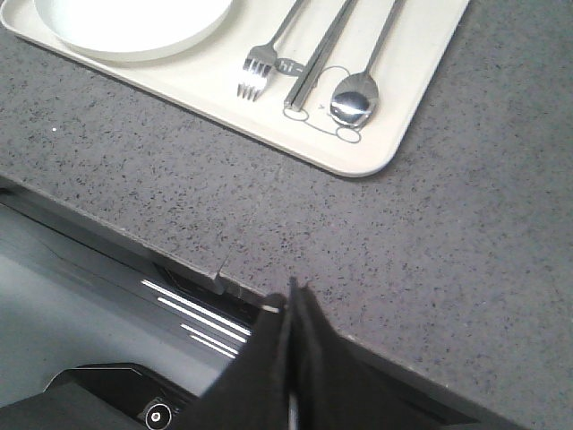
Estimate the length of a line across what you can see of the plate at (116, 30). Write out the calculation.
Physical size ≈ 14.2 cm
Edge pixels: (52, 30), (213, 30)
Size in the image = 213 − 52 = 161 px
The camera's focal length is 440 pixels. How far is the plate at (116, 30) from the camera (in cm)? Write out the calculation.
Distance = focal length × physical size ÷ size in the image = 440 × 14.2 ÷ 161 = 38.8 cm
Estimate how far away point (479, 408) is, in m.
0.263
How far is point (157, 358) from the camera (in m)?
1.033
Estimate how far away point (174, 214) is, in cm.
31.7
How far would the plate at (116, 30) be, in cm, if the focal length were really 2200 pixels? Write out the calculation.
Distance = focal length × physical size ÷ size in the image = 2200 × 14.2 ÷ 161 = 194.0 cm
